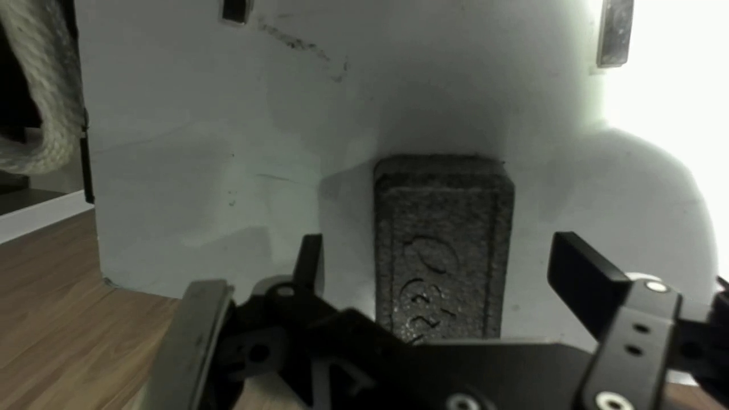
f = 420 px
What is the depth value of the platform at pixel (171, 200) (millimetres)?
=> 192 mm.
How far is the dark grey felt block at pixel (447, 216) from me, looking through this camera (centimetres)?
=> 14.7 cm.
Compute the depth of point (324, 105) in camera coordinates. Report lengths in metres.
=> 0.170 m.
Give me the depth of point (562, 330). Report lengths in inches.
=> 7.3 in.
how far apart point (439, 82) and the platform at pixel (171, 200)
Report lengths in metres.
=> 0.129 m.
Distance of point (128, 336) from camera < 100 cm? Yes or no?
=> Yes.
